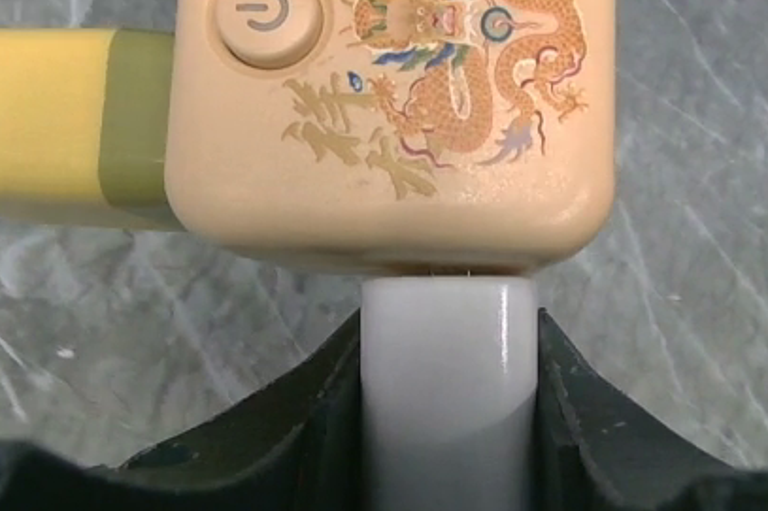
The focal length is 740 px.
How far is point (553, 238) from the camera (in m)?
0.090
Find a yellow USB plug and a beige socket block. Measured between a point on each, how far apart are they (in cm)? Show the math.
Yellow USB plug: at (36, 127), depth: about 10.3 cm
Beige socket block: at (393, 91), depth: about 8.9 cm
Gap in the image plane: about 5.2 cm
Depth gap = 10.3 - 8.9 = 1.4 cm
Total distance = sqrt(gap in the image plane^2 + depth gap^2) = sqrt(5.2^2 + 1.4^2) = 5.4 cm
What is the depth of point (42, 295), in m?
0.236
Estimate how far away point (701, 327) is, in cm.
34.1
